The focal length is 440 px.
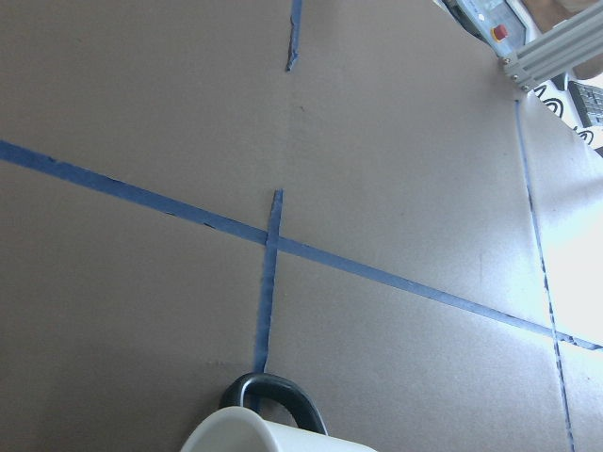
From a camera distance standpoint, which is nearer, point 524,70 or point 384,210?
point 384,210

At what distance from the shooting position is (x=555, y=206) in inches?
24.35

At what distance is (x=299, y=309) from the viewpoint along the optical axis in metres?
0.29

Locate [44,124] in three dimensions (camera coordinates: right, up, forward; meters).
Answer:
(-0.132, 0.053, 0.224)

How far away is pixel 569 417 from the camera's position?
0.47 meters

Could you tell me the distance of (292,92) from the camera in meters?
0.35

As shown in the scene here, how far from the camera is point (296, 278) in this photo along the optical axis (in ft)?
0.97

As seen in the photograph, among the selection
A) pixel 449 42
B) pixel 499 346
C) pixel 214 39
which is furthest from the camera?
pixel 449 42

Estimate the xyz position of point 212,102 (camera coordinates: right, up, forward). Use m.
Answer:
(-0.060, 0.085, 0.295)

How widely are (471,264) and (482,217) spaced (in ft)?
0.23

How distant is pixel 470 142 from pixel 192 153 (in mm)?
362

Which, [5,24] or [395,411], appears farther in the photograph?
[395,411]

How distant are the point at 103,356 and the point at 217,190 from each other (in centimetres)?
11.6

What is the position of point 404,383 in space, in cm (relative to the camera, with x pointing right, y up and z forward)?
(7.8, -11.8, 33.1)

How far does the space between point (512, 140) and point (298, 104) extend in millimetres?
376

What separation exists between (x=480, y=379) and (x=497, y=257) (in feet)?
0.47

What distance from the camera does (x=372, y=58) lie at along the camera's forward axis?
433mm

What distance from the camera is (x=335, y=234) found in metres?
0.33

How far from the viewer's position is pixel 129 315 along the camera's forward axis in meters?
0.22

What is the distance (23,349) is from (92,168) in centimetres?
9.6

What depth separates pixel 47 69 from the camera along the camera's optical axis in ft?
0.76

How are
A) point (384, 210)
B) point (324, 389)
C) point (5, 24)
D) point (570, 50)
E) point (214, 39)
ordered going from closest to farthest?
point (5, 24) < point (324, 389) < point (214, 39) < point (384, 210) < point (570, 50)

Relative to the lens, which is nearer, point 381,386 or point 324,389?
point 324,389
